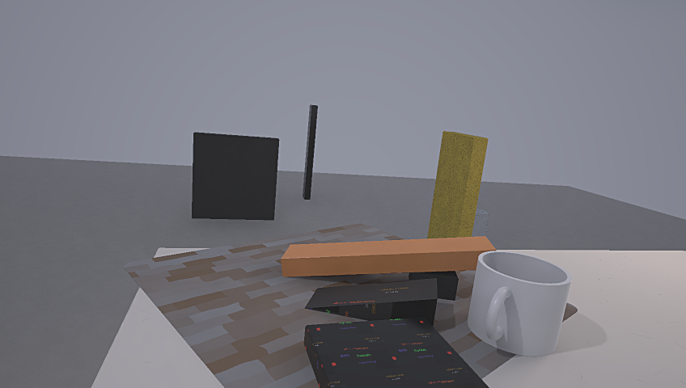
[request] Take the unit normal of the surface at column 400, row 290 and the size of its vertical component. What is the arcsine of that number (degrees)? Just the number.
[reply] 74
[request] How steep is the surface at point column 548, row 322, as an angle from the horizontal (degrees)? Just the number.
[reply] 90
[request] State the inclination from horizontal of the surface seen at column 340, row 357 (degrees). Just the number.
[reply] 0
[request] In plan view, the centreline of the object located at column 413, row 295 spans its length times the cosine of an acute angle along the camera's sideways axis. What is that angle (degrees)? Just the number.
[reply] 12
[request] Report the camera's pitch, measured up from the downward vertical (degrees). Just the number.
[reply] 78
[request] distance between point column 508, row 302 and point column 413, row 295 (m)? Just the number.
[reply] 0.09
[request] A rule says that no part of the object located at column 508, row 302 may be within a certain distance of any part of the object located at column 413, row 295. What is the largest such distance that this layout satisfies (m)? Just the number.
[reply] 0.04
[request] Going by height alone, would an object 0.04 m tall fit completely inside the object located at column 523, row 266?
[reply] Yes.
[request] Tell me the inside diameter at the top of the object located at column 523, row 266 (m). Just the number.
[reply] 0.08
